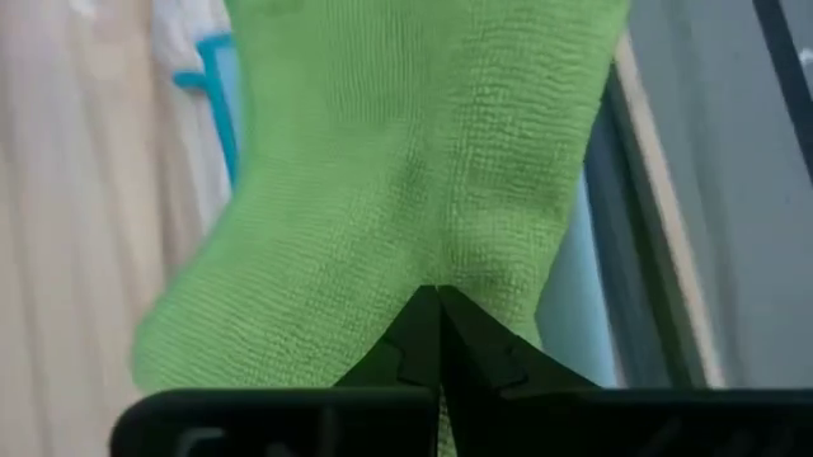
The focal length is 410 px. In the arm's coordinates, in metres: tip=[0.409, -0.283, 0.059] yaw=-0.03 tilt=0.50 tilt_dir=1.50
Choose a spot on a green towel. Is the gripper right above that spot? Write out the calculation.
Green towel: pixel (464, 76)
Spot straight below the gripper: (430, 296)
Error right in the image: about 0.004 m
Error up in the image: about 0.058 m
Image right, in the arm's axes = (cos(yaw), sin(yaw)) = (cos(-0.03), sin(-0.03)) = (1.000, -0.030)
Image up, in the arm's axes = (-sin(yaw), cos(yaw)) = (0.030, 1.000)
Move = error right * image right + error up * image up = 0.004 * (1.000, -0.030) + 0.058 * (0.030, 1.000) = (0.006, 0.058) m
New position = tip + move = (0.409, -0.283) + (0.006, 0.058) = (0.415, -0.225) m
Length of the move = sqrt(0.006^2 + 0.058^2) = 0.058 m
Lined up (within 0.02 m)? 0.058 >= 0.02, so no
